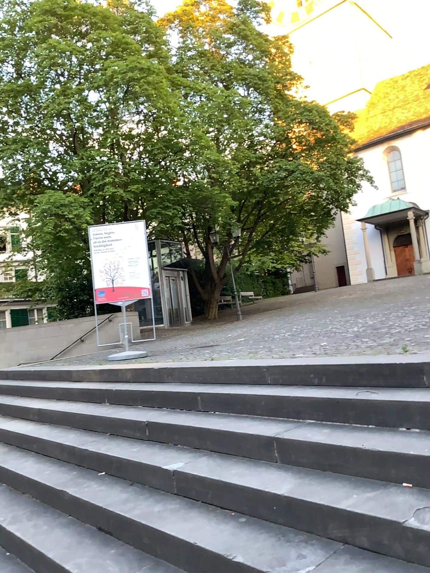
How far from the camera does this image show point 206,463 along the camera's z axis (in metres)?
2.79

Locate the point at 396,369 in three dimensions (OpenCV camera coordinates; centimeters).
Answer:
(106, 52, 276)

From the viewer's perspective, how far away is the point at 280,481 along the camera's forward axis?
2.33m

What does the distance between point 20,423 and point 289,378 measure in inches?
113

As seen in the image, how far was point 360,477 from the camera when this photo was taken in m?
2.22

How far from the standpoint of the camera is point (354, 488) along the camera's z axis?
2.12 metres

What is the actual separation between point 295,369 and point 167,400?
124 cm

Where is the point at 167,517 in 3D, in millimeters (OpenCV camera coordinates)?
(-237, 1221, 2453)

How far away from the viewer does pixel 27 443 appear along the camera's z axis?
434 centimetres

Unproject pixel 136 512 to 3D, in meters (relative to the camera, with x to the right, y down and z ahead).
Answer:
(-0.42, 1.26, 2.59)

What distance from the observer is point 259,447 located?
270 cm

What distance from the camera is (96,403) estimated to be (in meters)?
4.73

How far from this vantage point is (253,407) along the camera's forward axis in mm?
3277

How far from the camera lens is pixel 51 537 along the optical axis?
2.78m

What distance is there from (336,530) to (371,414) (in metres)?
0.76

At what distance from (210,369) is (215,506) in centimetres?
172

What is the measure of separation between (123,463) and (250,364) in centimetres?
123
